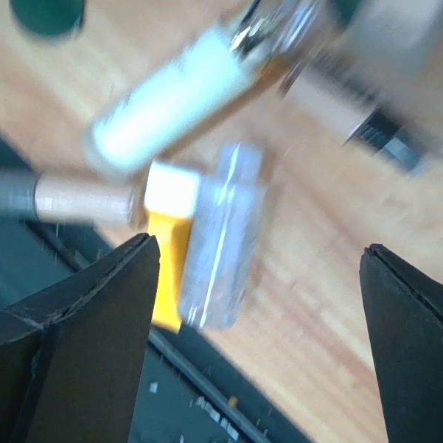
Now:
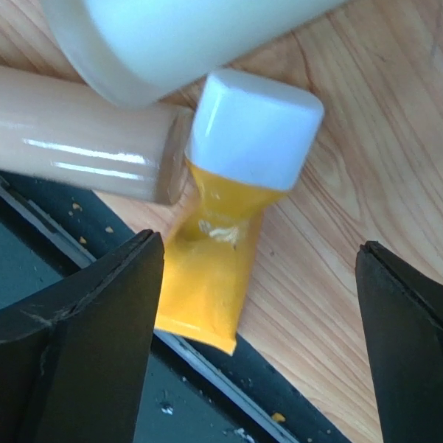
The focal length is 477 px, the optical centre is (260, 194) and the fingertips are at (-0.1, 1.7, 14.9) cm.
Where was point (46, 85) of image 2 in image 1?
[79, 179]
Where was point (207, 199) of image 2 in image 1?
[152, 225]
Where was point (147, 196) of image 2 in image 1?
[125, 225]
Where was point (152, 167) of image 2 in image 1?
[126, 209]
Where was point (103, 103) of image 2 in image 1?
[105, 184]
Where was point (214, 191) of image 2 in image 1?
[155, 220]
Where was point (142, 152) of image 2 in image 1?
[121, 202]
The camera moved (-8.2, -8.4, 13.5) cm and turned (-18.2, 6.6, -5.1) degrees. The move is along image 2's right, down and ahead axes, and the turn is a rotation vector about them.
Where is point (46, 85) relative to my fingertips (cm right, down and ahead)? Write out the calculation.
Match in image 1: (79, 179)
Lens distortion: small
With the camera's turn undone = (79, 179) rotated by (18.2, -6.6, 5.1) degrees = (6, -6)
Parallax in y = -6 - 85 = -91 px
Pixels from centre = -6 - 194 = -200 px
Depth = (focal length * move down - pixels from centre * move ahead) / parallax = (477 * (-8.4) - (-200) * 13.5) / (-91) = (-4006.8 - (-2700)) / (-91) = -1306.8 / (-91) = 14.4 cm
Right of the camera = (x - centre x) * depth / focal length = (46 - 260) * 14.4 / 477 = -6.5 cm
Down from the camera = (y - centre y) * depth / focal length = (85 - 194) * 14.4 / 477 = -3.3 cm
From the fingertips = (right, down, depth) - fingertips = (-6.5, -3.3, 14.4) - (-0.1, 1.7, 14.9) = (-6.4, -5.0, -0.5) cm
If I closed now, would that point be between the fingertips? no
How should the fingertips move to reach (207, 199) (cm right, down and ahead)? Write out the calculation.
Match in image 1: (152, 225)
Lens distortion: small
With the camera's turn undone = (152, 225) rotated by (18.2, -6.6, 5.1) degrees = (92, 56)
Parallax in y = 56 - 199 = -143 px
Pixels from centre = 56 - 194 = -138 px
Depth = (focal length * move down - pixels from centre * move ahead) / parallax = (477 * (-8.4) - (-138) * 13.5) / (-143) = (-4006.8 - (-1863)) / (-143) = -2143.8 / (-143) = 15.0 cm
Right of the camera = (x - centre x) * depth / focal length = (207 - 260) * 15.0 / 477 = -1.7 cm
Down from the camera = (y - centre y) * depth / focal length = (199 - 194) * 15.0 / 477 = 0.2 cm
From the fingertips = (right, down, depth) - fingertips = (-1.7, 0.2, 15.0) - (-0.1, 1.7, 14.9) = (-1.6, -1.5, 0.1) cm
If I closed now, would that point be between the fingertips? maybe
